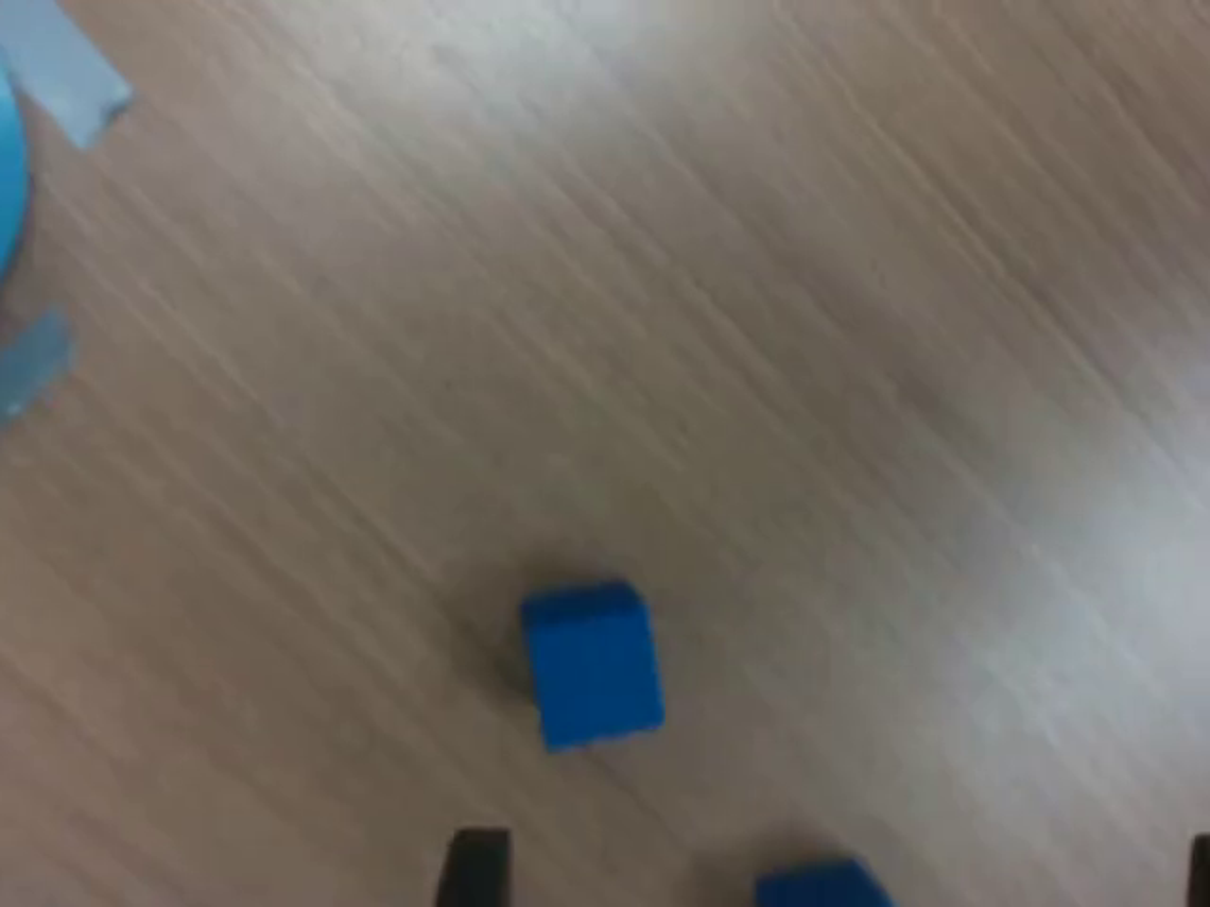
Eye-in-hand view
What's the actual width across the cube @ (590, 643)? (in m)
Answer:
0.025 metres
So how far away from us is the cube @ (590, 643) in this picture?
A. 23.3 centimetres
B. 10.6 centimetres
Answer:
A
